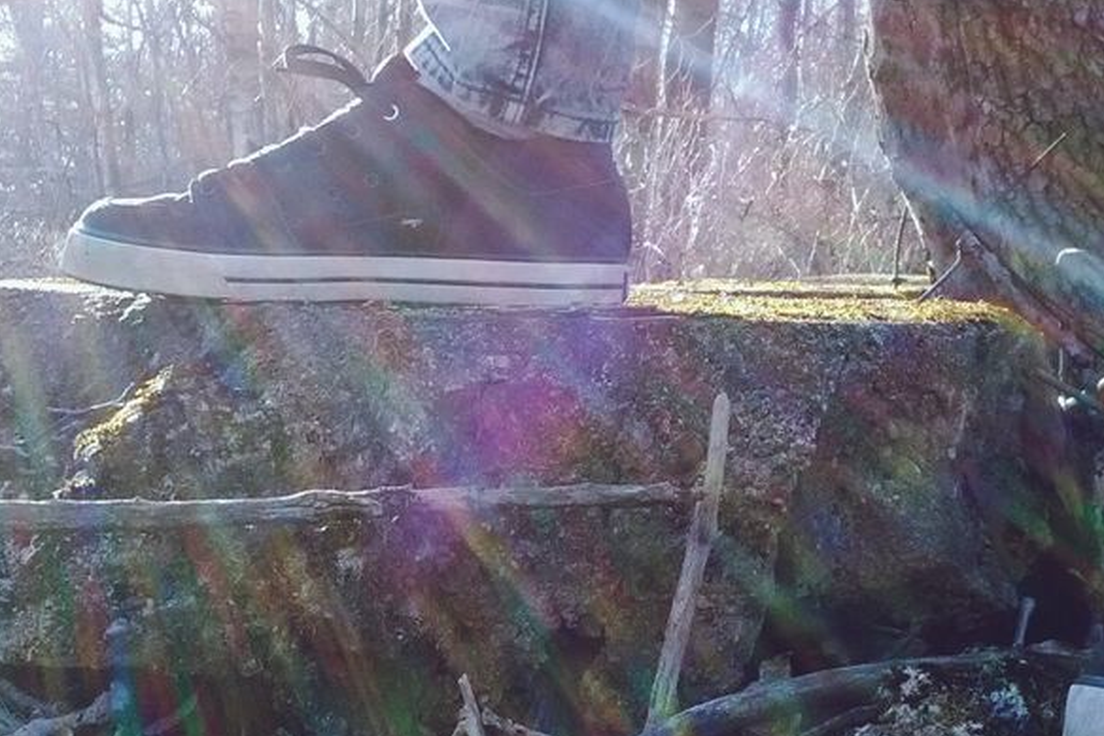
How wide is the black sneaker near <377, 214> where the fingers would close on it?
a: 11 cm
b: 17 cm
=> a
What's the range from the camera to the fallen branch near <681, 612>?
a: 72 cm
b: 18 cm
c: 36 cm
d: 9 cm
=> a
What's the range from the camera to the black sneaker near <377, 214>?
a: 46 cm
b: 90 cm
=> b
Can you estimate how long the black sneaker near <377, 214> is?
a: 29 cm
b: 80 cm
c: 48 cm
d: 135 cm
=> a
Distance of the shoe sole near <341, 277> from the lens?
a: 133 cm
b: 88 cm
=> b
